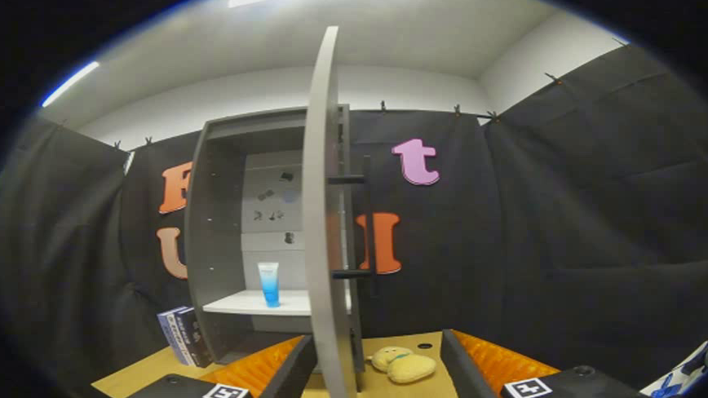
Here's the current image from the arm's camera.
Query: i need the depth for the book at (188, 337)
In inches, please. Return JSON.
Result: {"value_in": 22.9}
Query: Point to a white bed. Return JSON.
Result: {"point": null}
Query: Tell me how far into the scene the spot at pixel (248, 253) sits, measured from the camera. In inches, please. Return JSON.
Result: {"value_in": 34.7}
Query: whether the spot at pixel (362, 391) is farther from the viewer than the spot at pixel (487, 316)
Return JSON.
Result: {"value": false}
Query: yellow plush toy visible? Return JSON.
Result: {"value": true}
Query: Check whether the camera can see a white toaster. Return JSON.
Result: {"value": false}
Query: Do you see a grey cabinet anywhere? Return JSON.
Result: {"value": true}
